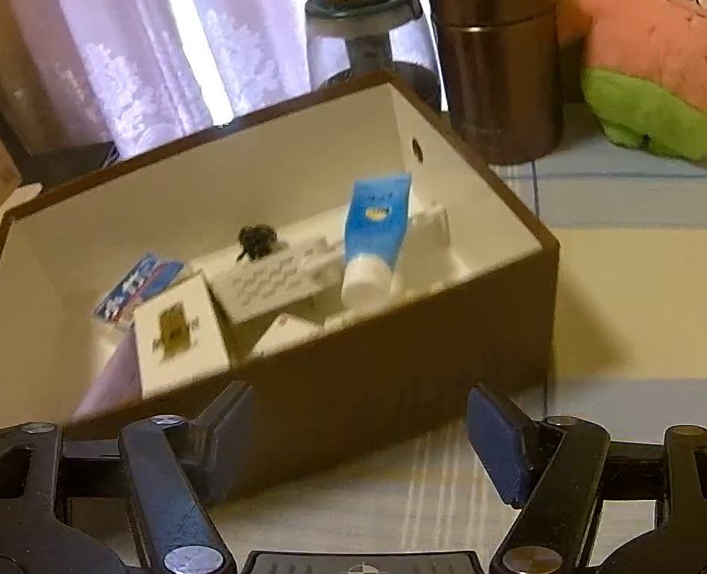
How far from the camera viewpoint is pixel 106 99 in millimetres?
1660

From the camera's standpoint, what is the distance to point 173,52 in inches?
59.07

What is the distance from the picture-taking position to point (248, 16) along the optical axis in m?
1.43

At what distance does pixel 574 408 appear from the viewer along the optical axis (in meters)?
0.33

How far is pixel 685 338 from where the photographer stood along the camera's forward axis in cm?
33.9

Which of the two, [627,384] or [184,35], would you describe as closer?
[627,384]

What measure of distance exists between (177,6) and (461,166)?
137.4 centimetres

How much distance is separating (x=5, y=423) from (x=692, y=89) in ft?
1.84

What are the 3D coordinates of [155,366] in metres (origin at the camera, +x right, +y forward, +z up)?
(-0.122, 0.340, -0.050)

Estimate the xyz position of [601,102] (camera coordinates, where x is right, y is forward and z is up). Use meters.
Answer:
(0.222, 0.465, 0.163)

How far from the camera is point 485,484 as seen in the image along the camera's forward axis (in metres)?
0.31

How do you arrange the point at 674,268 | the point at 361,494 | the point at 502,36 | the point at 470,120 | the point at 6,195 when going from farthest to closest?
the point at 6,195 > the point at 470,120 > the point at 502,36 > the point at 674,268 > the point at 361,494

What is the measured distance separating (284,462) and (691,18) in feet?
1.50

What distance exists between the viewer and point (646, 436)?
11.88 inches

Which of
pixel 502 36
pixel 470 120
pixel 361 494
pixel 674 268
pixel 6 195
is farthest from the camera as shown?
pixel 6 195

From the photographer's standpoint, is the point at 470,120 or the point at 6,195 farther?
the point at 6,195

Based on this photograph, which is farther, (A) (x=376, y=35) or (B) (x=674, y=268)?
(A) (x=376, y=35)

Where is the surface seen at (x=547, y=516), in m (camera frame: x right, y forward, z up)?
(0.025, 0.067, -0.030)

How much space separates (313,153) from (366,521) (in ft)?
0.96

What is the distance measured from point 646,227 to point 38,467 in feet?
1.47

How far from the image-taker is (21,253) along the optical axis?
41.6 centimetres

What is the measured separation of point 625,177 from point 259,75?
1.31 metres

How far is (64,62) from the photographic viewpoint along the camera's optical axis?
1587 mm
